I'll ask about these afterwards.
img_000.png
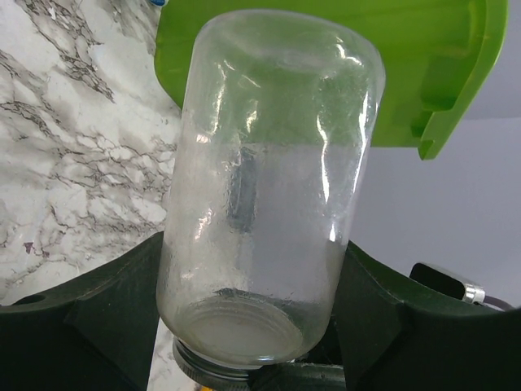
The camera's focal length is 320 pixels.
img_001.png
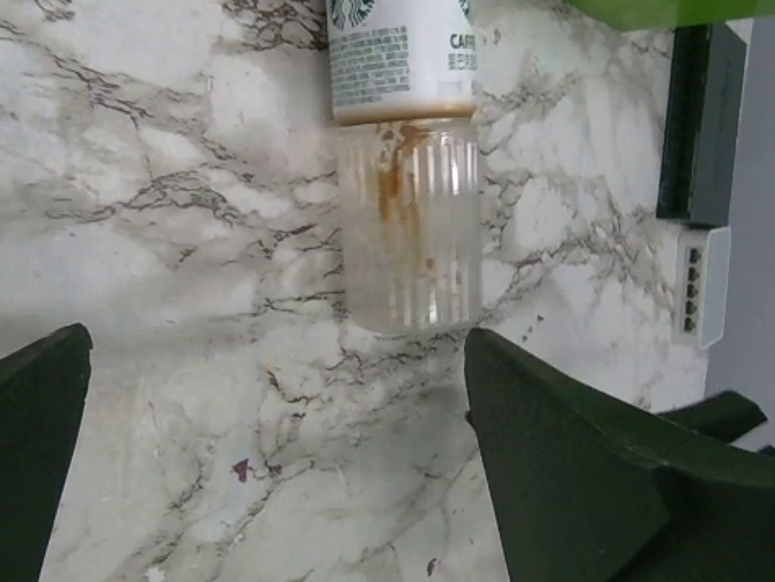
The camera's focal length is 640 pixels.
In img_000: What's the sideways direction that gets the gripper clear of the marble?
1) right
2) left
1) right
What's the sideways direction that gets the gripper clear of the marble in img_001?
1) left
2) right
2) right
